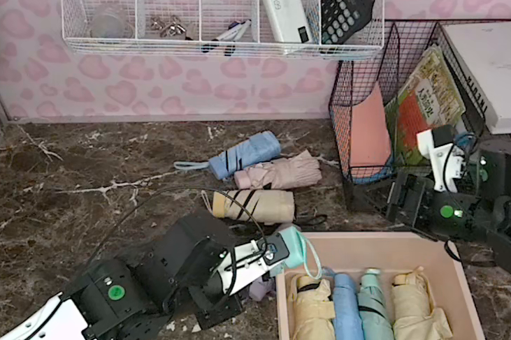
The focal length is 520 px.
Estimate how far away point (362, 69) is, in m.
1.17
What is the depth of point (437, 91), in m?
1.02
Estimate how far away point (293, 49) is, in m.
0.93
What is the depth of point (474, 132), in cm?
92.2
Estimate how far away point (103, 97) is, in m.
1.23
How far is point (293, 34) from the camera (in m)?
0.95
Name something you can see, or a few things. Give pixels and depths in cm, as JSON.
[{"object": "black calculator", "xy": [345, 8], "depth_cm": 93.4}, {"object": "pink folder", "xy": [372, 138], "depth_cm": 114.3}]
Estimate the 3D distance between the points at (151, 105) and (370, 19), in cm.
56.4
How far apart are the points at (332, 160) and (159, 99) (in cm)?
42.6
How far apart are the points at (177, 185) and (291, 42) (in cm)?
38.4
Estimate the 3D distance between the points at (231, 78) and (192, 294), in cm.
70.4
